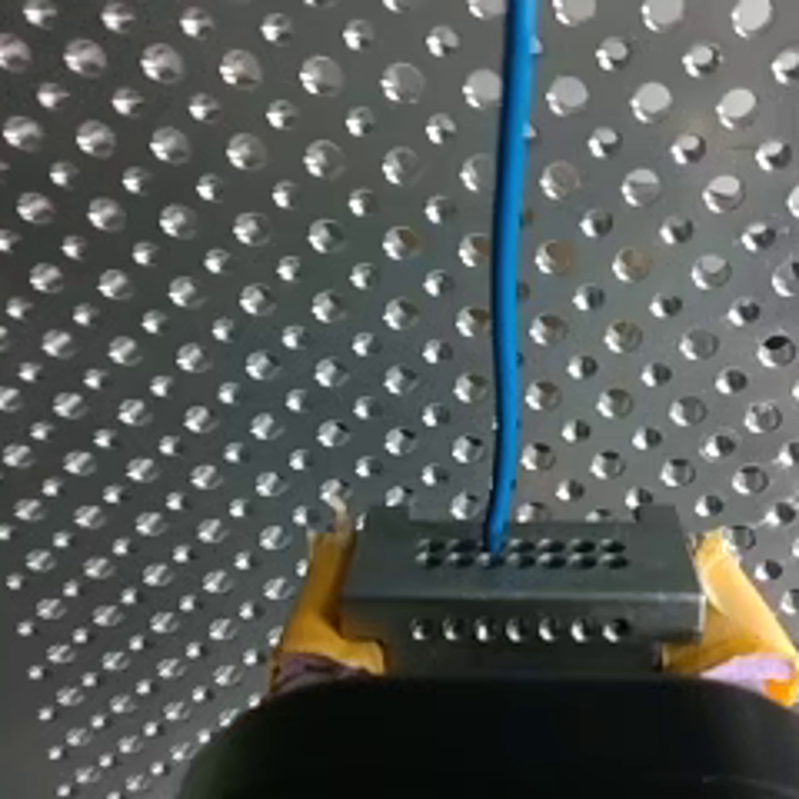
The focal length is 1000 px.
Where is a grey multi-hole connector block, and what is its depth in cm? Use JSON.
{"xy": [567, 604], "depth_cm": 11.2}
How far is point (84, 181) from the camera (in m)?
0.26
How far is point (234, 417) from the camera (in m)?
0.29
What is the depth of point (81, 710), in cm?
36.1
